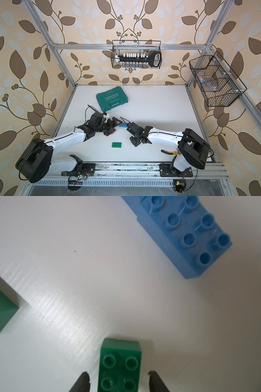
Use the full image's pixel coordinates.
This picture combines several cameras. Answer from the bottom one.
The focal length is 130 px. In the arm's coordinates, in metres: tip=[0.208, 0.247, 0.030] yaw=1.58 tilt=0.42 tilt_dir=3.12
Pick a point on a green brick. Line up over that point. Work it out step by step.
Green brick: pixel (118, 385)
Where the gripper would land: (116, 380)
Offset right in the picture ~ 0.001 m
Offset up in the picture ~ -0.003 m
Picture right, in the arm's axes = (cos(yaw), sin(yaw)) = (cos(1.58), sin(1.58)) = (-0.009, 1.000)
Picture up, in the arm's axes = (-sin(yaw), cos(yaw)) = (-1.000, -0.009)
Move = offset right * picture right + offset up * picture up = 0.001 * (-0.009, 1.000) + (-0.003) * (-1.000, -0.009) = (0.003, 0.001) m
New position = tip + move = (0.208, 0.247) + (0.003, 0.001) = (0.211, 0.248) m
Length of the move = sqrt(0.003**2 + 0.001**2) = 0.003 m
Lined up already (within 0.02 m)? 0.003 < 0.02, so yes
